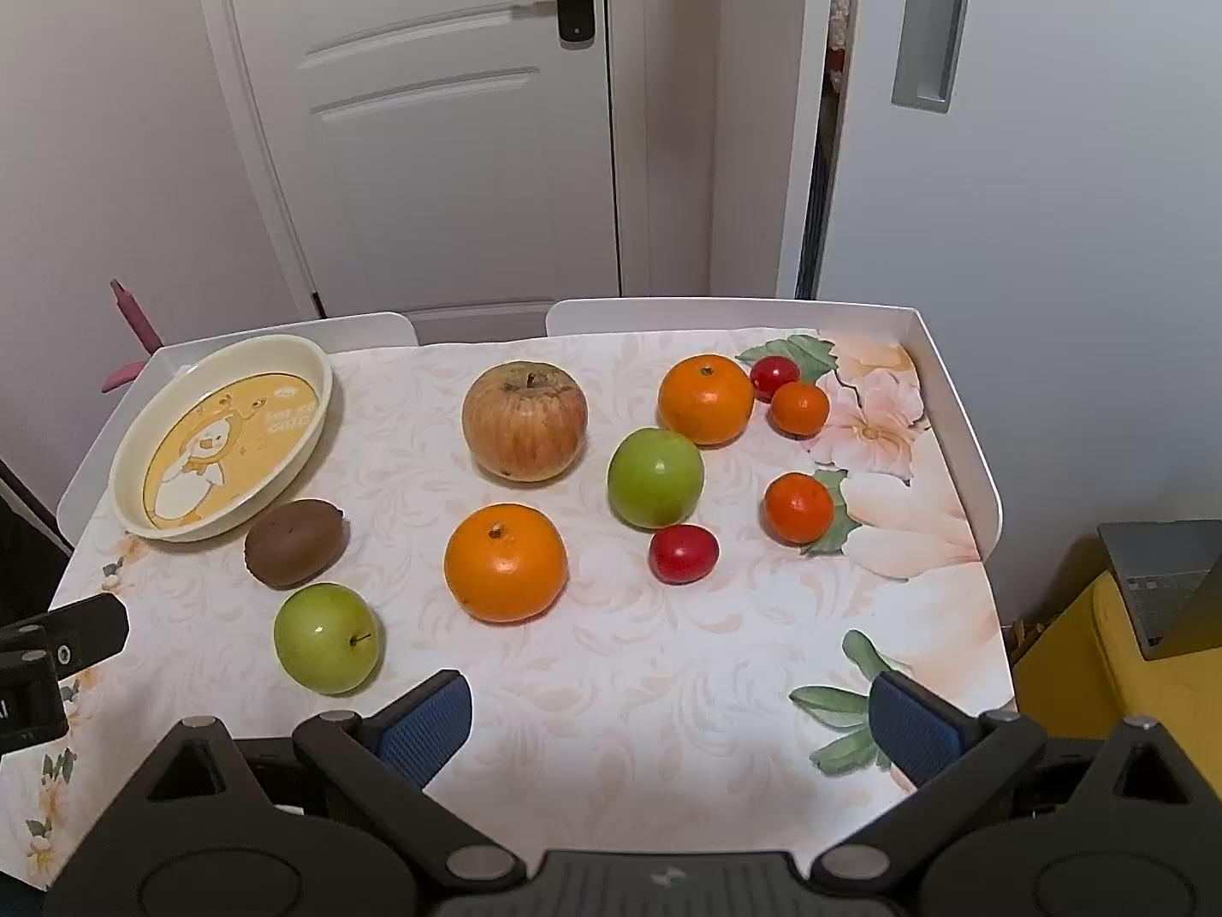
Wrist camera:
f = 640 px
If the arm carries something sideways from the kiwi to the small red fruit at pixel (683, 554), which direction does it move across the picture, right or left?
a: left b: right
b: right
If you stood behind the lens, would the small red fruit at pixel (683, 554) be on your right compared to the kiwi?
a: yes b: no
a: yes
